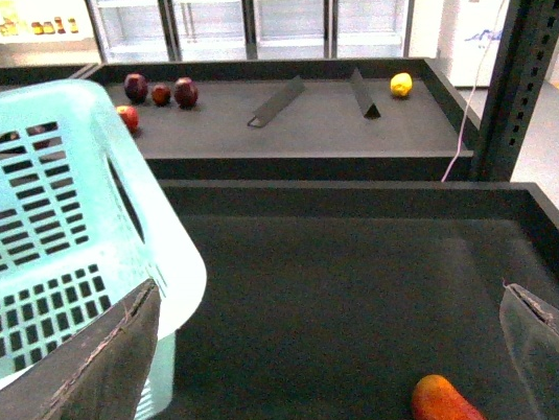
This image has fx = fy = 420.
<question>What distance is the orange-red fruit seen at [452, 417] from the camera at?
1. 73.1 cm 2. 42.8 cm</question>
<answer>2</answer>
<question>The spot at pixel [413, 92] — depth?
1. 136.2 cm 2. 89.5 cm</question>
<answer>1</answer>
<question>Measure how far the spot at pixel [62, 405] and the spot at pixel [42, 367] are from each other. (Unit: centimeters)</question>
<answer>0.8 cm</answer>
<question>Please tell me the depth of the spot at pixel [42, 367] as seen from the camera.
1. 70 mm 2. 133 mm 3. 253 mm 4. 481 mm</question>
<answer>1</answer>
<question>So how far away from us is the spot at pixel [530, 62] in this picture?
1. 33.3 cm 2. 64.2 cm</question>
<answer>2</answer>
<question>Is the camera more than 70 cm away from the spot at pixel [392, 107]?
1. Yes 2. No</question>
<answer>1</answer>
